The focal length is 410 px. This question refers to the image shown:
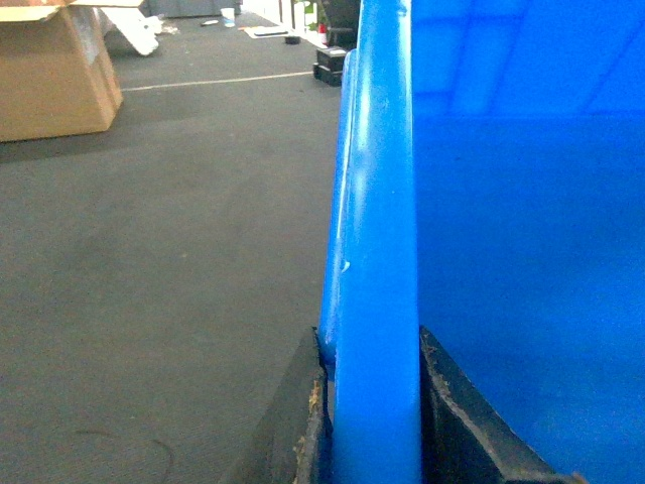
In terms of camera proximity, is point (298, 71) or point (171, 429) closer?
point (171, 429)

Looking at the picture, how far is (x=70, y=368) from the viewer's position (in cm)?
40.3

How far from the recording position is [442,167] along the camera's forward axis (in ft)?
0.924

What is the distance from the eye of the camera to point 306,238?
1.931 ft

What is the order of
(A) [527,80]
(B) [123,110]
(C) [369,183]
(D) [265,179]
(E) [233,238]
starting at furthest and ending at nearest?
1. (B) [123,110]
2. (D) [265,179]
3. (E) [233,238]
4. (A) [527,80]
5. (C) [369,183]

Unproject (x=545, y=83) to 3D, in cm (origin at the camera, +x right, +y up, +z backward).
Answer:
(14.1, 11.1, -26.7)

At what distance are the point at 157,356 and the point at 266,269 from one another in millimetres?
170

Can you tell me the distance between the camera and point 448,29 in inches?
9.06

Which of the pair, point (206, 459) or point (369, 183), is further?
point (206, 459)

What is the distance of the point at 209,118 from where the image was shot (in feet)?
3.311

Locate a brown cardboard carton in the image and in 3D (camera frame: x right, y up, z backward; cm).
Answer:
(55, 71), at (-57.3, 37.5, -84.2)

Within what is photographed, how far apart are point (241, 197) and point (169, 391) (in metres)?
0.389

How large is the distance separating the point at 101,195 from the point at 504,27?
0.696 metres

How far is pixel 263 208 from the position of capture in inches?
26.23

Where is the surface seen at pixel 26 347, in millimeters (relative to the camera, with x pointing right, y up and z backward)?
(-322, -102, -428)

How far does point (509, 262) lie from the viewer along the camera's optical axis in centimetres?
25.3

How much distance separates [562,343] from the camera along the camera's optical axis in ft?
0.753

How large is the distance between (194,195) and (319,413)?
2.260 feet
